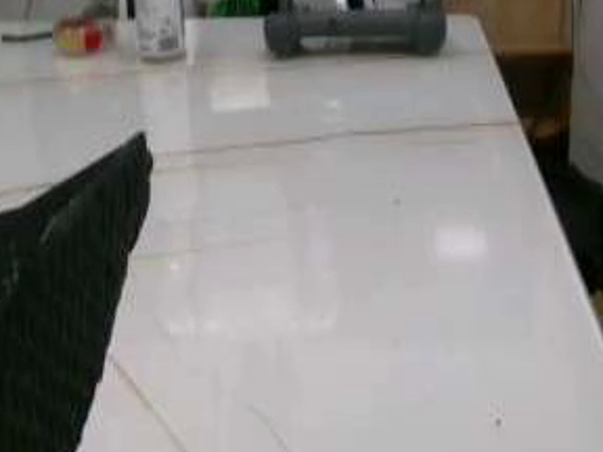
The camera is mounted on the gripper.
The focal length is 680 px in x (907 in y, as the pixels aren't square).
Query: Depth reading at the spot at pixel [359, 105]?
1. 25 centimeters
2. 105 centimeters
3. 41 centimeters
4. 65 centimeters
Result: 4.
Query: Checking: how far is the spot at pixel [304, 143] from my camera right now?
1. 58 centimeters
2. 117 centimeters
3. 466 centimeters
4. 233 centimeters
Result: 1.
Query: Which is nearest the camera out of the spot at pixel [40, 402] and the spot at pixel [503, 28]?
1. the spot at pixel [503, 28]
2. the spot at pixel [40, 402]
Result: 2.
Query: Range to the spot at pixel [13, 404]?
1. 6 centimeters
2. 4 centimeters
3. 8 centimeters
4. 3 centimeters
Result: 3.
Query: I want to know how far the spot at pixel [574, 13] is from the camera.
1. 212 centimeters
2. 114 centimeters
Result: 1.
